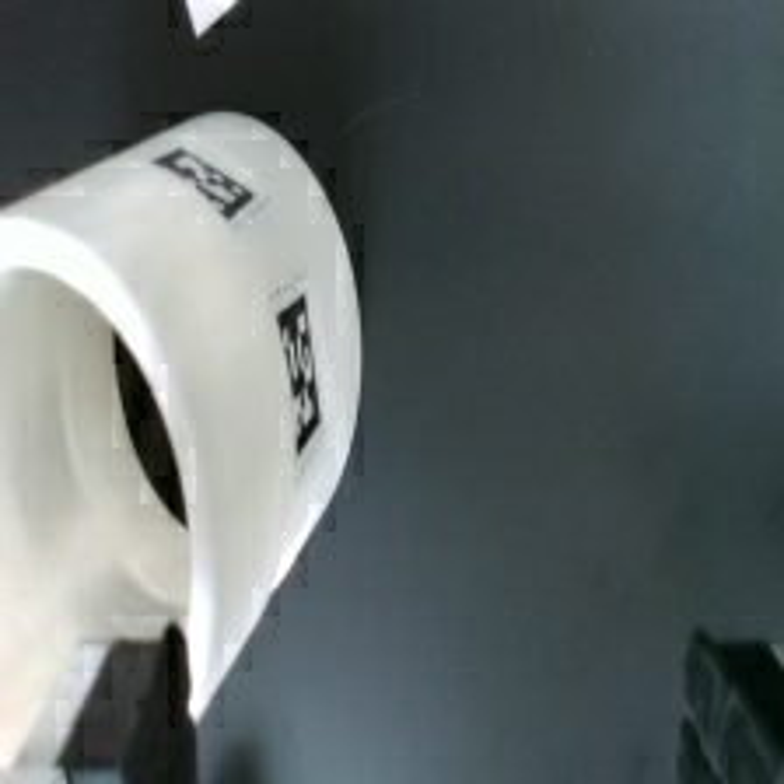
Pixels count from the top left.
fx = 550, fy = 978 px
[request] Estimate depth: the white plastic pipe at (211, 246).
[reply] About 11.4 centimeters.
